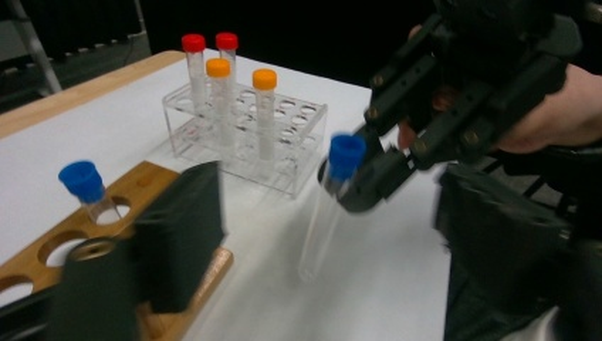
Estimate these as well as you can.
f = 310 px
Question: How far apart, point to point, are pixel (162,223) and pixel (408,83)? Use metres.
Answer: 0.152 m.

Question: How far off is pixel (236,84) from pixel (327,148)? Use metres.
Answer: 0.135 m.

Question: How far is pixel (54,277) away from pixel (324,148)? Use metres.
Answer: 0.298 m.

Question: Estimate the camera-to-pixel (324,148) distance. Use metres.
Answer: 0.394 m.

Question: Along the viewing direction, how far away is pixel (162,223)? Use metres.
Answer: 0.066 m.

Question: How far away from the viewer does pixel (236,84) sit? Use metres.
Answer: 0.356 m.

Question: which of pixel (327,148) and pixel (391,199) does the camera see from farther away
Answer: Pixel (327,148).

